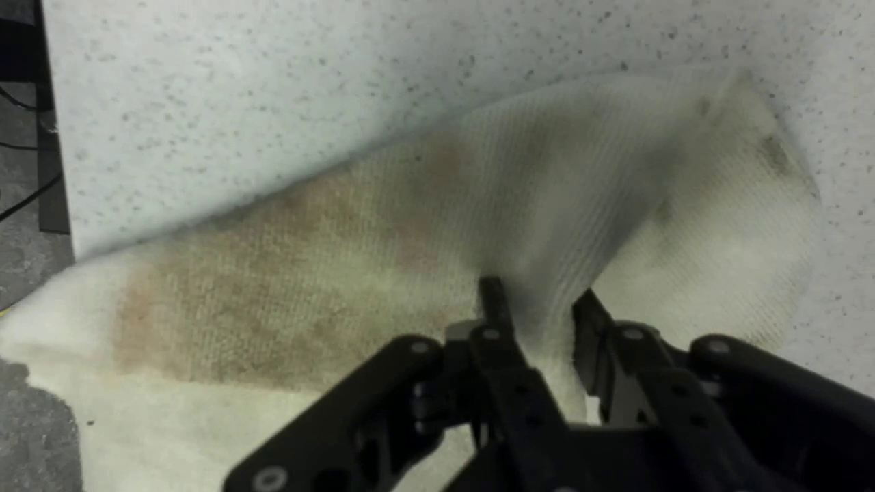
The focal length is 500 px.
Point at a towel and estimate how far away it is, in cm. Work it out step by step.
Location: (293, 301)
Edges: (80, 437), (803, 159)
Size in pixels = √((803 − 80)² + (437 − 159)²) = 775 px
True size ≈ 25.3 cm
Distance = focal length × true size / size in pixels = 500 × 25.3 / 775 = 16.3 cm
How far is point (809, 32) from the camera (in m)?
0.170
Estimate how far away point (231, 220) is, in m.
0.148
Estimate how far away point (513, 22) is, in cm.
15.2
